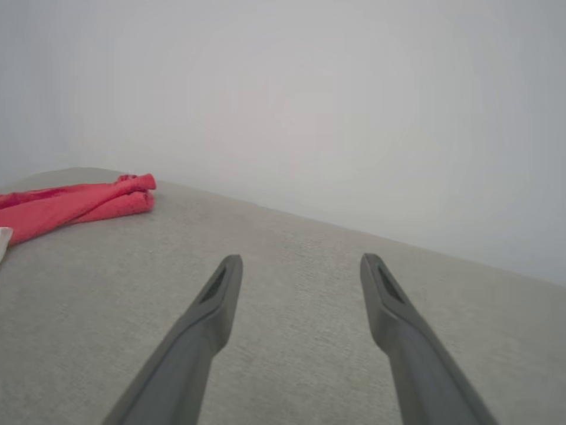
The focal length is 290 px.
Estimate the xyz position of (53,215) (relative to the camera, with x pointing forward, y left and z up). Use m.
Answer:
(0.351, 0.276, -0.003)

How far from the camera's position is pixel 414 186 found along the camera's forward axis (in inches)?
18.68

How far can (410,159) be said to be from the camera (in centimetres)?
46.0

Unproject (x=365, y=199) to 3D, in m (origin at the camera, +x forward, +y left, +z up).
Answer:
(0.518, -0.148, 0.024)

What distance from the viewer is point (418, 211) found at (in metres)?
0.489

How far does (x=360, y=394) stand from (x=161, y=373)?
17.9 cm

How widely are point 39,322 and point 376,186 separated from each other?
0.467 m

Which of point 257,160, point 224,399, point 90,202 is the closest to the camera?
point 224,399

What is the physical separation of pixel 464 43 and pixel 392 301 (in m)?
0.438

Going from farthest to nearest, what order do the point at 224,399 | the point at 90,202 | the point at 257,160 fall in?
the point at 257,160 → the point at 90,202 → the point at 224,399

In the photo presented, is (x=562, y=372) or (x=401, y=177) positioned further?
(x=401, y=177)

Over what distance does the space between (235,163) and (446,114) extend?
384 millimetres

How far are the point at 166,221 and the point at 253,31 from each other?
13.10 inches

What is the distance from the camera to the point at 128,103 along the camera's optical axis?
62.5 centimetres

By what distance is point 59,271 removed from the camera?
0.290m

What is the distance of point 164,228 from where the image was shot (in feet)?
1.199

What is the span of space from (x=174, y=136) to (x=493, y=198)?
603mm

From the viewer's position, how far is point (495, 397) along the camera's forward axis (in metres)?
0.196

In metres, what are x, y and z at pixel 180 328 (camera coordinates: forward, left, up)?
(0.073, 0.026, -0.029)

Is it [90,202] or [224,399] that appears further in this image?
[90,202]

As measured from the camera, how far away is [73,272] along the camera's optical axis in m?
0.290

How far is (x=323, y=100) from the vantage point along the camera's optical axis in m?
0.473

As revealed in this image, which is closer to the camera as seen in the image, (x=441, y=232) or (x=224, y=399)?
(x=224, y=399)
